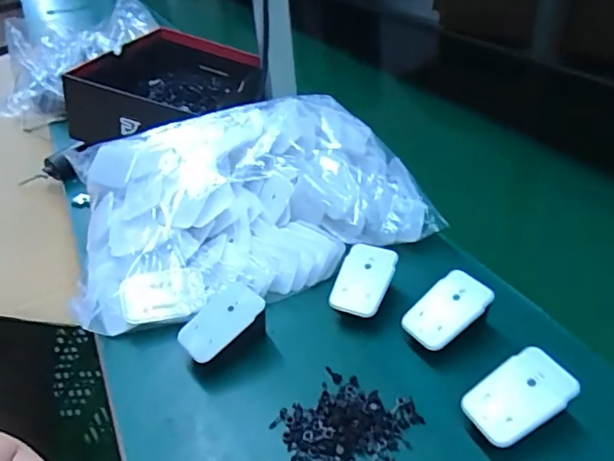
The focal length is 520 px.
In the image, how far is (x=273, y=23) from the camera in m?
0.70

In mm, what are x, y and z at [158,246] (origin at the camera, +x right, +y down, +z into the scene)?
(-135, 15, 480)

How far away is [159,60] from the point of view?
2.772 ft

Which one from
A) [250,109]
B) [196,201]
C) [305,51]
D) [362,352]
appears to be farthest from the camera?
[305,51]

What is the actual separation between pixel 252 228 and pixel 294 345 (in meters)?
0.13

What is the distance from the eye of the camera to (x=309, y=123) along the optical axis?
0.56 m

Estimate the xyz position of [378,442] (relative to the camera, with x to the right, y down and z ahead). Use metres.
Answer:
(0.049, 0.145, 0.355)

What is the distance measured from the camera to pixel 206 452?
14.43 inches

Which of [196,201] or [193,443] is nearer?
[193,443]

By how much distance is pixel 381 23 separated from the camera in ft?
4.38

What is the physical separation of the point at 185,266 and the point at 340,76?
2.595 feet

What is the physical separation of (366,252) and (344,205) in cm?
6.0

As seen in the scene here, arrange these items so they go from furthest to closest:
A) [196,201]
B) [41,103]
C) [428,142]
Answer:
1. [428,142]
2. [41,103]
3. [196,201]

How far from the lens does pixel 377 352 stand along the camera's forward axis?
42.4 centimetres

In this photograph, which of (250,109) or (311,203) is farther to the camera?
(250,109)

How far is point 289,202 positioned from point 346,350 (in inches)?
6.85

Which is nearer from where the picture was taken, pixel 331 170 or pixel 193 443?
pixel 193 443

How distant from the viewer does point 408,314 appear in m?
0.42

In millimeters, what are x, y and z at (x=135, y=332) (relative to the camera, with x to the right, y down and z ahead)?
(-149, 89, 460)

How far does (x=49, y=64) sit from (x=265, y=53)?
40.8 cm

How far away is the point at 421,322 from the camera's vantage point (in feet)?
1.36

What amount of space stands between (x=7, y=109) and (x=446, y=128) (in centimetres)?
75.5

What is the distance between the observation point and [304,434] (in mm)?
366
